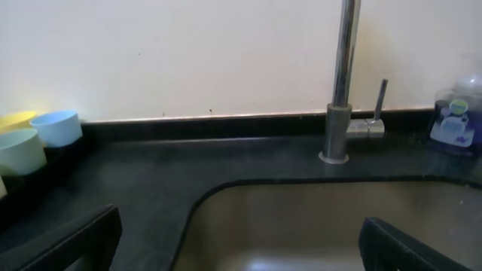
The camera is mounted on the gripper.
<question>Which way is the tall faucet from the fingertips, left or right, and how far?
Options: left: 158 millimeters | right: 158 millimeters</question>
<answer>right: 158 millimeters</answer>
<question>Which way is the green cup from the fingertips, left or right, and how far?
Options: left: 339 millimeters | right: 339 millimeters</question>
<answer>left: 339 millimeters</answer>
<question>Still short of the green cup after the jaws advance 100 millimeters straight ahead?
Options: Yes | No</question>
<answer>Yes</answer>
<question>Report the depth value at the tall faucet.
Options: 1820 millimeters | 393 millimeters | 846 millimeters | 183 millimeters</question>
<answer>393 millimeters</answer>
